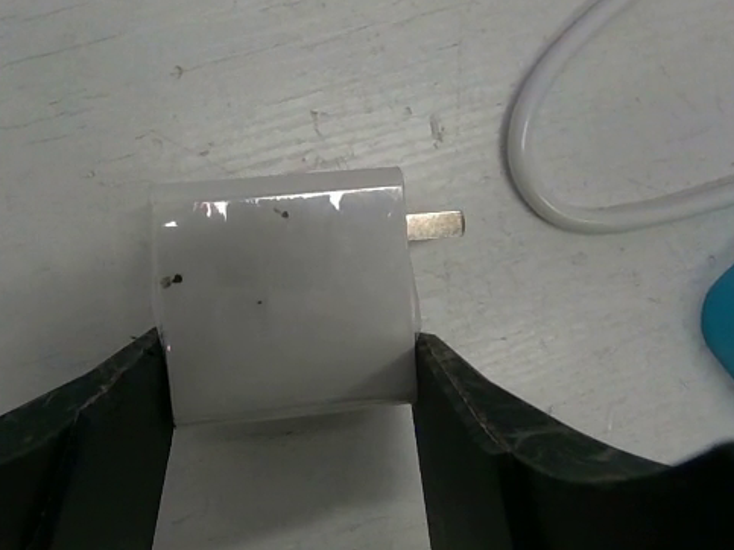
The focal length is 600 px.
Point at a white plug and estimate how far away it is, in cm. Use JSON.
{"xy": [281, 289], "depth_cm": 13.0}
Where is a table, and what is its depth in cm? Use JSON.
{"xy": [26, 91], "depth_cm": 14.9}
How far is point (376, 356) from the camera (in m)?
0.133
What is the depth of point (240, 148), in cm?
15.5
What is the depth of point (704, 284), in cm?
17.2
